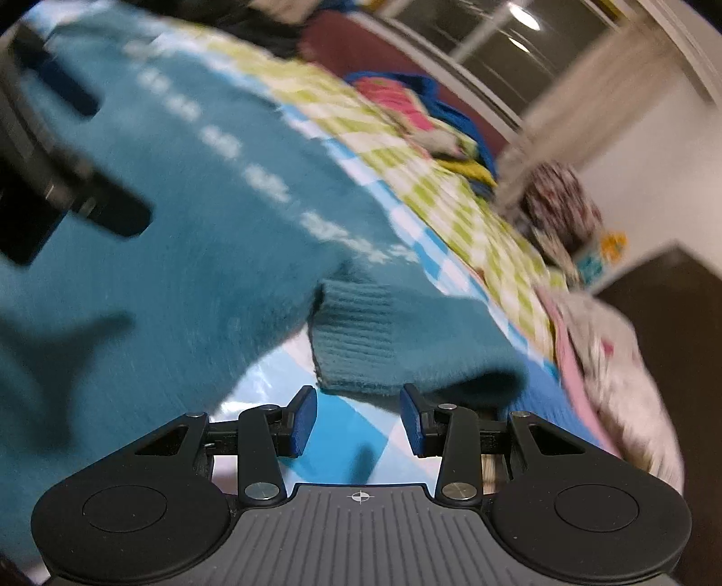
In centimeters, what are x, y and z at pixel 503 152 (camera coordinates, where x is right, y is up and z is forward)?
(86.0, 97.4, 176.3)

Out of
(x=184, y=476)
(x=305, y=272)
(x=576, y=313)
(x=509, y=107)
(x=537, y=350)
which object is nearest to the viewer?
(x=184, y=476)

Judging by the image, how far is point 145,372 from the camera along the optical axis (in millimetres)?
124

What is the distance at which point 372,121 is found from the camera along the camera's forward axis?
2.857 feet

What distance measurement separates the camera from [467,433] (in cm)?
7.8

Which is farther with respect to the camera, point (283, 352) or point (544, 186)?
point (544, 186)

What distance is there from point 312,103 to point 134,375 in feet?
2.14

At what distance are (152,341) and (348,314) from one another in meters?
0.12

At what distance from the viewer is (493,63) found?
5.652 ft

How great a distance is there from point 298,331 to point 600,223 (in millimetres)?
2155

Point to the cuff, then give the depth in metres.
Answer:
(357, 343), 0.216 metres

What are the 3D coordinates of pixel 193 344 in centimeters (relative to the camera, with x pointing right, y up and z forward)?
(-8.2, -1.6, 14.9)

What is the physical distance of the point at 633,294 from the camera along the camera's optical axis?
100.1 centimetres

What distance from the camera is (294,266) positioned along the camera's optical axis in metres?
0.22

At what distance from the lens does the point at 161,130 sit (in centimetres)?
21.6

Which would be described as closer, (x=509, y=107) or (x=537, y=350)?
(x=537, y=350)

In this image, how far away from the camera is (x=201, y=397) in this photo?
0.14 metres

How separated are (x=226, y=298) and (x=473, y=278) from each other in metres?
0.47
